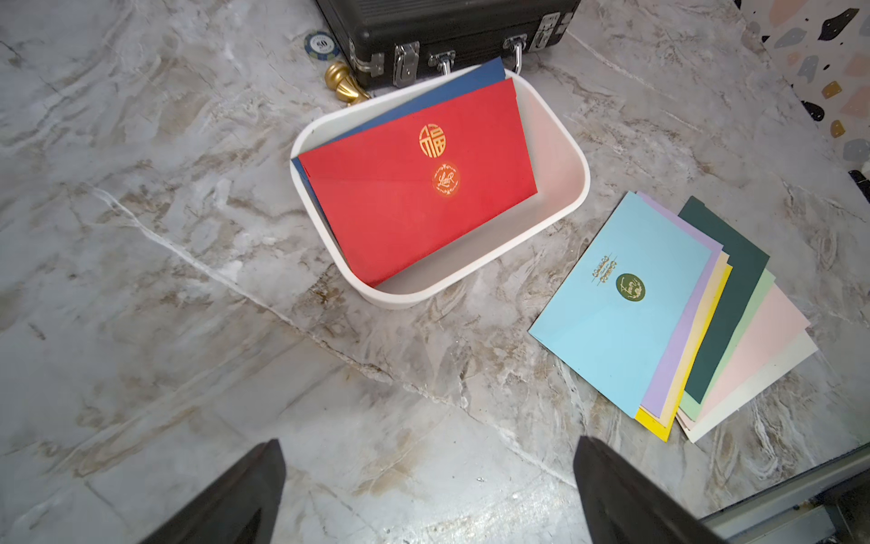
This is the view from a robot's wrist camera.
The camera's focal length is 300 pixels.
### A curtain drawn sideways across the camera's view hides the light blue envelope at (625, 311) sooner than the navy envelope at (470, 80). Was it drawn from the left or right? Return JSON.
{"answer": "right"}

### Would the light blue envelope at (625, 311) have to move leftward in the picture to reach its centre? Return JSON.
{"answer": "yes"}

